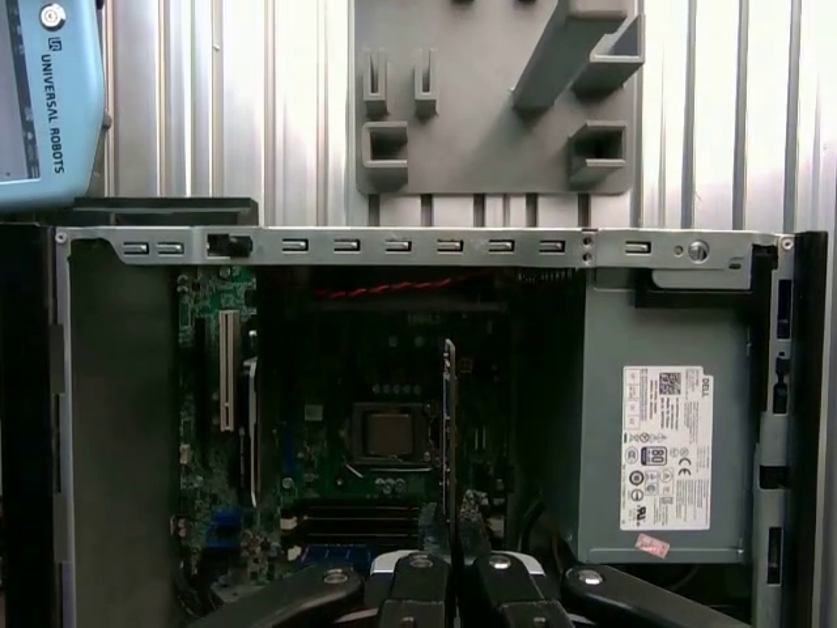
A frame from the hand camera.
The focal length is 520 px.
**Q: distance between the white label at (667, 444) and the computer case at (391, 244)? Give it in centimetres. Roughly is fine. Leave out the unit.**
16

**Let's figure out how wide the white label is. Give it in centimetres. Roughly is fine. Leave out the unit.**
4

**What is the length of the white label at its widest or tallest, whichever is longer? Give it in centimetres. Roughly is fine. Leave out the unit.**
8

